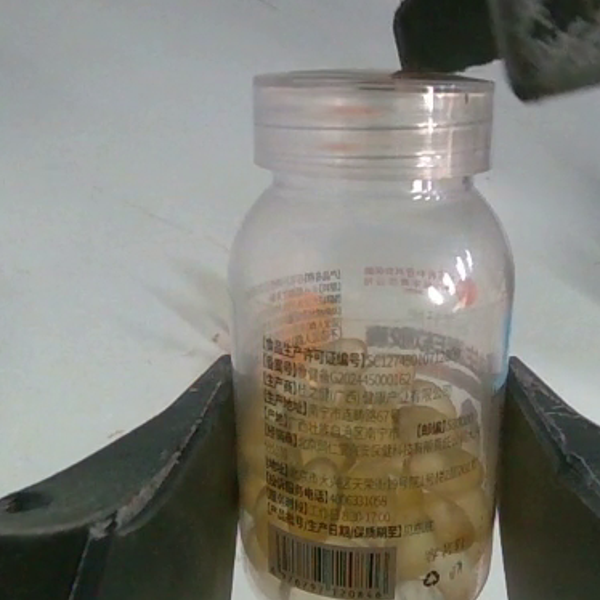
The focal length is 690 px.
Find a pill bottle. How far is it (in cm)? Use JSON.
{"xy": [369, 255], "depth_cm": 10.1}
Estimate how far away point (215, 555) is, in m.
0.10
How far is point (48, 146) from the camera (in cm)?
40.9
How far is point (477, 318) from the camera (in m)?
0.11
